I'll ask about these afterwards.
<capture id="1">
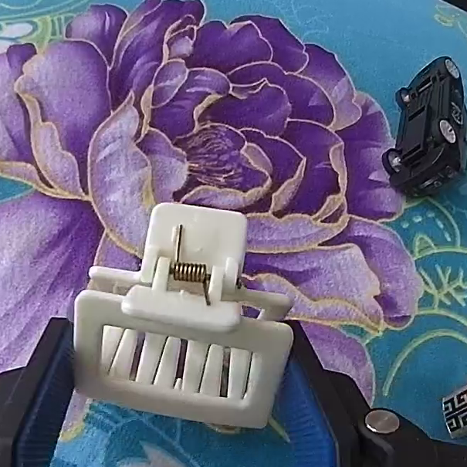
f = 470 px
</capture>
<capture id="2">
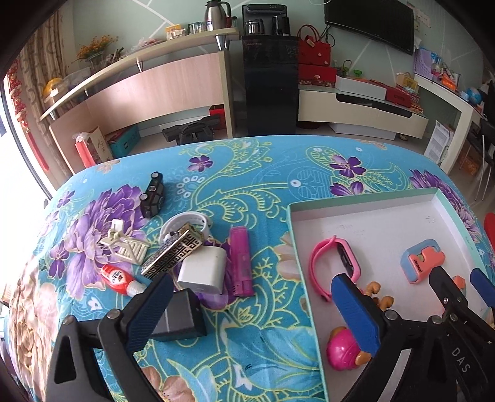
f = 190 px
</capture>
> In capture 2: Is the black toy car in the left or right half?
Left
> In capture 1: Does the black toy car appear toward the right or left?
Right
